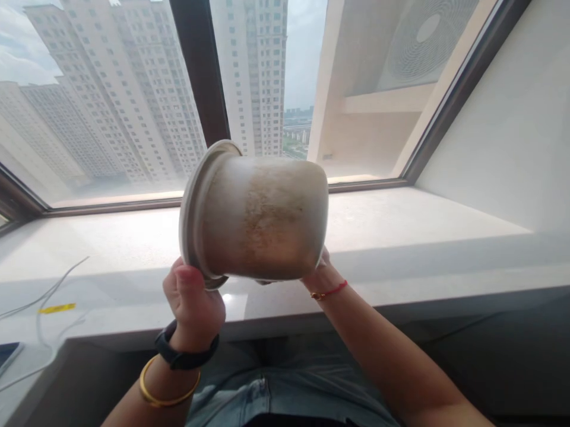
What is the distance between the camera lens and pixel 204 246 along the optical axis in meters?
0.151

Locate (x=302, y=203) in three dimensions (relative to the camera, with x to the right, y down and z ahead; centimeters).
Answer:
(1.2, -1.0, 15.2)

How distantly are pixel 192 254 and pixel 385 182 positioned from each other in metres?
0.850

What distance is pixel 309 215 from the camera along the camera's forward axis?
6.07 inches

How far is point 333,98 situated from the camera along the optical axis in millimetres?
1220

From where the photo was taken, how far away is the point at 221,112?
1.539 ft

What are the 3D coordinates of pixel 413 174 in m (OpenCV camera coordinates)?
(0.469, -0.194, 0.806)

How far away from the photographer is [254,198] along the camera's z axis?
148mm

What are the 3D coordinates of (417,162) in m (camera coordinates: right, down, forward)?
(0.465, -0.245, 0.778)

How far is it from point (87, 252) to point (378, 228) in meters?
0.809

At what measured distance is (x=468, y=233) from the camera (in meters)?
0.591

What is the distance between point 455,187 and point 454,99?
0.339 meters

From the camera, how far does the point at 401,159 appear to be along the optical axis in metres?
0.877

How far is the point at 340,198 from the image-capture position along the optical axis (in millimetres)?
713

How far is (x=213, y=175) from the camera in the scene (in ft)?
0.515
